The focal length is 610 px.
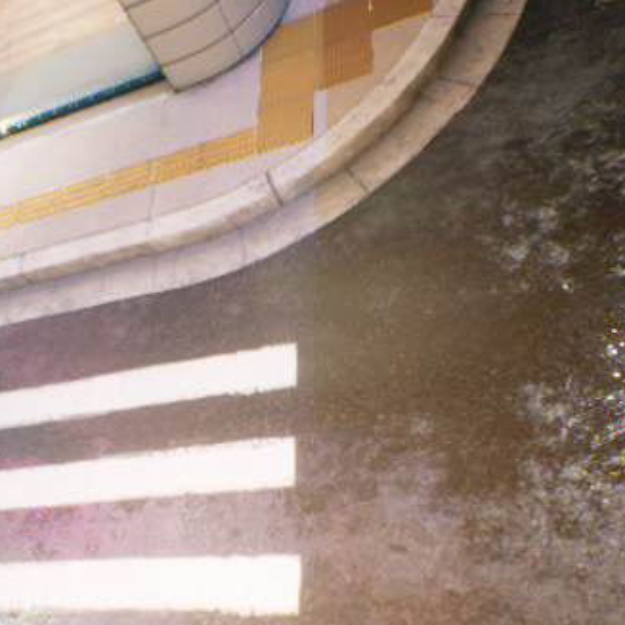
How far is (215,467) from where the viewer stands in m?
4.13

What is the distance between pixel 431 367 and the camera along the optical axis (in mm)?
4015

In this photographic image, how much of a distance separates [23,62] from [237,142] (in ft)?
12.4

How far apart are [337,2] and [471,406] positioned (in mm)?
3971

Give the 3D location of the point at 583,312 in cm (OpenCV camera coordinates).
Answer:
(163, 4, 389)

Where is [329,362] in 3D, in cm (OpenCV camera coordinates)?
(11, 37, 428)

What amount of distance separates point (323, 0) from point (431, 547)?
488cm

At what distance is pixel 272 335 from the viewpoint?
4.56 meters

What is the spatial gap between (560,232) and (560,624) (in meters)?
2.44

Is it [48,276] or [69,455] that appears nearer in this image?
[69,455]

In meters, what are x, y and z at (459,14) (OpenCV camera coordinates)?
(1.12, -2.26, 5.34)

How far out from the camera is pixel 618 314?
3819 mm

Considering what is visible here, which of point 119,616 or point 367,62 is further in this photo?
point 367,62

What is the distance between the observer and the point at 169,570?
382 cm

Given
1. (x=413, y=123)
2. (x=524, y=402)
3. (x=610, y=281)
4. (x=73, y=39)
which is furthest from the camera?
(x=73, y=39)

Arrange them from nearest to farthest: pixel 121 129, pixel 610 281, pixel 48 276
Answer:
pixel 610 281
pixel 48 276
pixel 121 129

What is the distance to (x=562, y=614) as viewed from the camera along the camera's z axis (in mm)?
3039

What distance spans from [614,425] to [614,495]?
41cm

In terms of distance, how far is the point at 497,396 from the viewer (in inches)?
149

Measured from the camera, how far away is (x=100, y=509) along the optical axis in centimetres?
424

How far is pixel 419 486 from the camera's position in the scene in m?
3.62

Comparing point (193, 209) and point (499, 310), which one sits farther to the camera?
point (193, 209)

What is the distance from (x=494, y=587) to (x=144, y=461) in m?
2.54
